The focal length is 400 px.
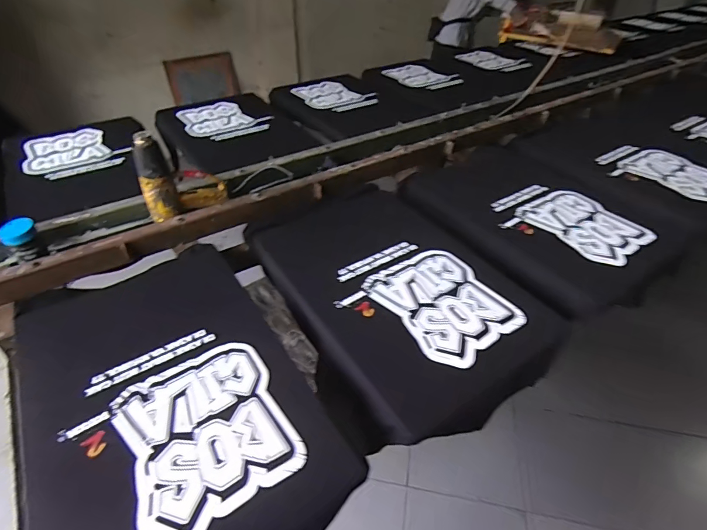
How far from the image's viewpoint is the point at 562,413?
1782mm

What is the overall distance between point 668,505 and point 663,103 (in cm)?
179.9

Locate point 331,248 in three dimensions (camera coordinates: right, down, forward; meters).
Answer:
(-0.060, -0.043, 1.093)

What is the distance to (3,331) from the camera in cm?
76.5

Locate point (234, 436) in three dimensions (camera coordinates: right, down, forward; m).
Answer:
(-0.177, 0.254, 0.598)

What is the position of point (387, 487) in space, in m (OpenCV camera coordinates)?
(0.116, 0.766, 1.394)

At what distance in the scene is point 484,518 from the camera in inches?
54.14

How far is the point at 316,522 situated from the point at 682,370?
2.081 m

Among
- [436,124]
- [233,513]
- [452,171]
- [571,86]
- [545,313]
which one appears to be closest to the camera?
[233,513]

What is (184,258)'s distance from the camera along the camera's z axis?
93.0cm

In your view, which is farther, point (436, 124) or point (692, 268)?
point (692, 268)

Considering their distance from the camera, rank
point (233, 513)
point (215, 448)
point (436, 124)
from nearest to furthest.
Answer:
1. point (233, 513)
2. point (215, 448)
3. point (436, 124)

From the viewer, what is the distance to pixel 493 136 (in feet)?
4.422

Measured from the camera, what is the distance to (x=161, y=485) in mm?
539

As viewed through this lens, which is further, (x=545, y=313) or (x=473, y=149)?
(x=473, y=149)

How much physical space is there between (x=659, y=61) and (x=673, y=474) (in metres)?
1.937

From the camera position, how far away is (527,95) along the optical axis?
1.572 metres

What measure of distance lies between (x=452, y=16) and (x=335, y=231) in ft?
6.210

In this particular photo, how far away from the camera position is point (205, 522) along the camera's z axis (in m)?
0.513

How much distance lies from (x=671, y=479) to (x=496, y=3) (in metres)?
2.485

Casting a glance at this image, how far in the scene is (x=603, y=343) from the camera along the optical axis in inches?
77.55

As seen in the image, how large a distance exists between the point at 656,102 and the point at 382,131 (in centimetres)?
125.5

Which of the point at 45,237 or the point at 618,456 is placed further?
the point at 618,456
